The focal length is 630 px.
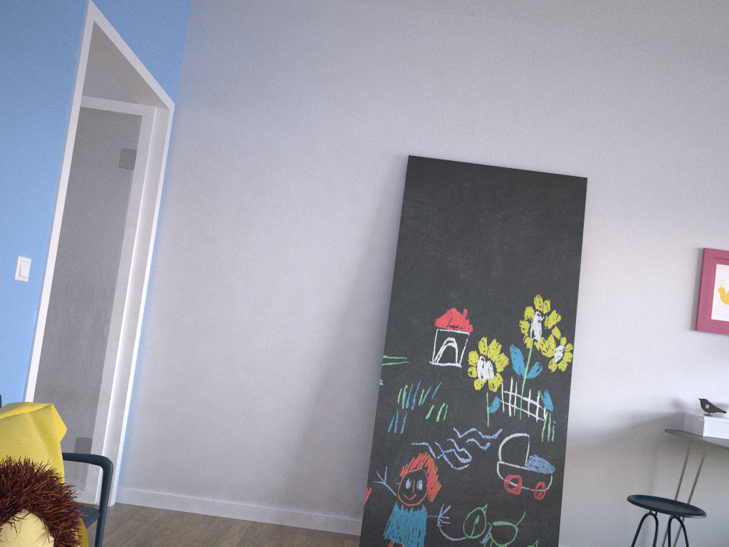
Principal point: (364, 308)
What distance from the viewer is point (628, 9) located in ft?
9.89

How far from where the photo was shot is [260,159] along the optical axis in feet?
11.1

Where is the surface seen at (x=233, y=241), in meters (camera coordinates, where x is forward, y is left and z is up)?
(3.37, 0.70, 0.35)

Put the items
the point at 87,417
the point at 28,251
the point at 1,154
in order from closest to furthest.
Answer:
the point at 1,154, the point at 28,251, the point at 87,417

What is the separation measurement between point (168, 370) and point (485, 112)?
2.18 m

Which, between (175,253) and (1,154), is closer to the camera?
(1,154)

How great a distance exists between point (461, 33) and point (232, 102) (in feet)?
4.27

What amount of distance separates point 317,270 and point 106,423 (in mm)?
1328

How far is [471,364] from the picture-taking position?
10.5ft

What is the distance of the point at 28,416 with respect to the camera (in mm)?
1235

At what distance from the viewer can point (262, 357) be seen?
333 cm

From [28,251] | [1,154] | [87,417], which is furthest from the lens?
[87,417]

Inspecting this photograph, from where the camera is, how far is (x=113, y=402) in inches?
127

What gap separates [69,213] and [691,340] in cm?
331

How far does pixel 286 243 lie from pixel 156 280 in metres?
0.72

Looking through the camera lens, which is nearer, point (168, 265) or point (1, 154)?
point (1, 154)

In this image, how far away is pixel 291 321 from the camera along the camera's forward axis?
334 centimetres

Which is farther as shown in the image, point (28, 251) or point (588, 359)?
point (588, 359)

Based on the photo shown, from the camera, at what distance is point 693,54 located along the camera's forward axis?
11.2 feet

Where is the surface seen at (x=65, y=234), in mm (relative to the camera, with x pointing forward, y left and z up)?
(3246, 1541, 378)

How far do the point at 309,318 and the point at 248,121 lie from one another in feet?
3.67

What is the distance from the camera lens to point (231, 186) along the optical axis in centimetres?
339

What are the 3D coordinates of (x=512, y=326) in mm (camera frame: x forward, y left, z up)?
(3218, -754, -94)
